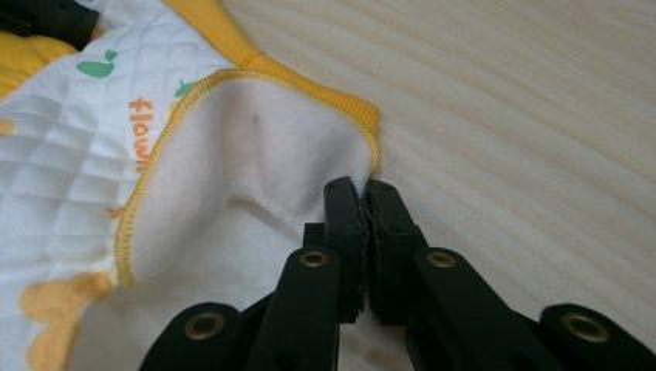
Give the depth of point <375, 201> relative to the camera. Use cm. Round it. Answer in a sentence.
From the viewpoint of this photo, point <375, 201> is 9 centimetres away.
Guess how far point <22, 39> is from the lens. Use cm. Round it. Answer in a sentence.
Looking through the camera, point <22, 39> is about 12 centimetres away.
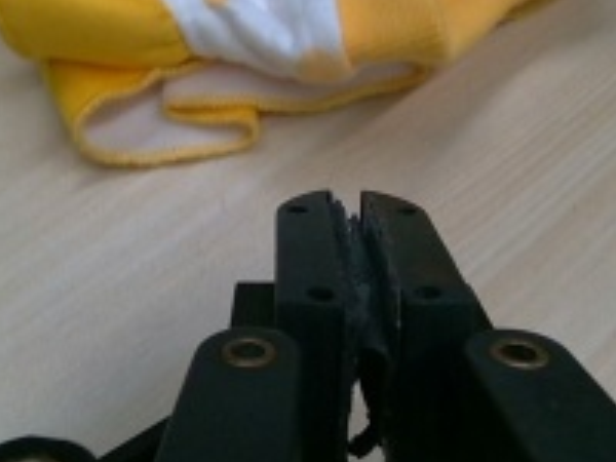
Give the depth of point <294, 81> relative to the camera. Use cm. Round it. Answer in a sentence.
From the viewpoint of this photo, point <294, 81> is 17 centimetres away.
Guess how far point <53, 29> is from the lens. Use cm. Round it. Answer in a sentence.
Looking through the camera, point <53, 29> is about 14 centimetres away.
